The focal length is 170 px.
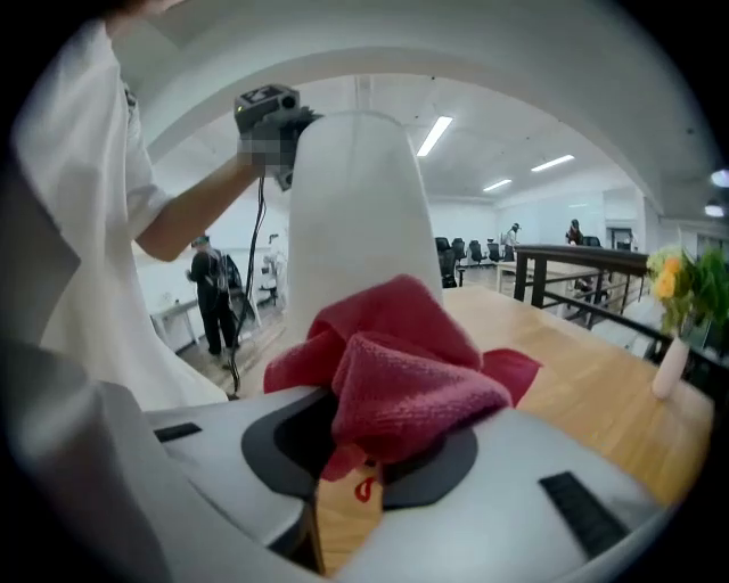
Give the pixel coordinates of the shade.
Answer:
(353, 216)

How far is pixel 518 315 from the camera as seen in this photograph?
52.6cm

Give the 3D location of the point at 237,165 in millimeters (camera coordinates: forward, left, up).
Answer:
(199, 201, 197)

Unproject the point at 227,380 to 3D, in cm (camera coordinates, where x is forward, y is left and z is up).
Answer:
(153.9, 158.8, -105.1)

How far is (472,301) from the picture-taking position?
740 mm

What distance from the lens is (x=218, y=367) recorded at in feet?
5.768

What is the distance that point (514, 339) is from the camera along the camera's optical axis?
0.398 metres

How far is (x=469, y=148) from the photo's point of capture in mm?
3033

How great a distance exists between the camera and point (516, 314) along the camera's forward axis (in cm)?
54.1

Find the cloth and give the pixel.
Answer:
(399, 376)

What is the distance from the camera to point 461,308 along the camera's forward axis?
677mm

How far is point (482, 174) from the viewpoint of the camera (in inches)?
159.88
